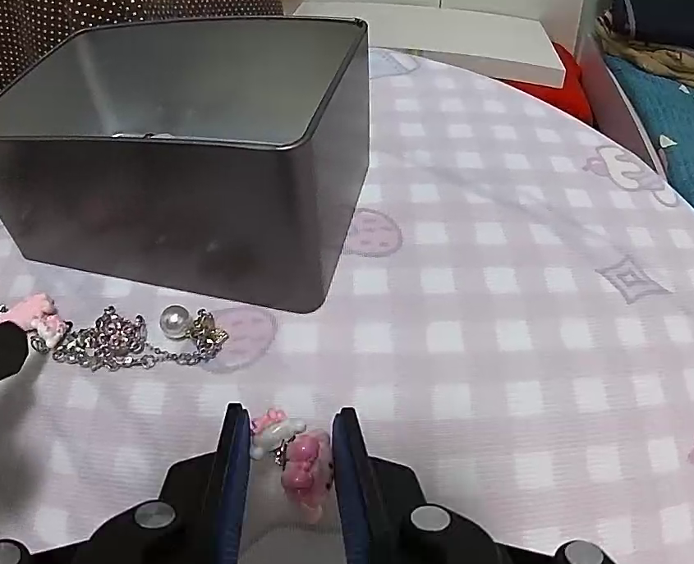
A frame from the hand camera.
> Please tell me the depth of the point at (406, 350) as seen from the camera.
The point at (406, 350) lies at roughly 165 millimetres from the camera.
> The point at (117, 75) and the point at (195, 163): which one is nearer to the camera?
Out of the point at (117, 75) and the point at (195, 163), closest to the camera is the point at (195, 163).
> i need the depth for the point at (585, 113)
The depth of the point at (585, 113) is 970 millimetres.
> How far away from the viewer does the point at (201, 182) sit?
Measured from the camera, the point at (201, 182) is 137 millimetres away.
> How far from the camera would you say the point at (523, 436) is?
The distance between the lens and the point at (523, 436) is 144 millimetres.
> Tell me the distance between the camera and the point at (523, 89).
Looking through the camera, the point at (523, 89) is about 967 millimetres away.
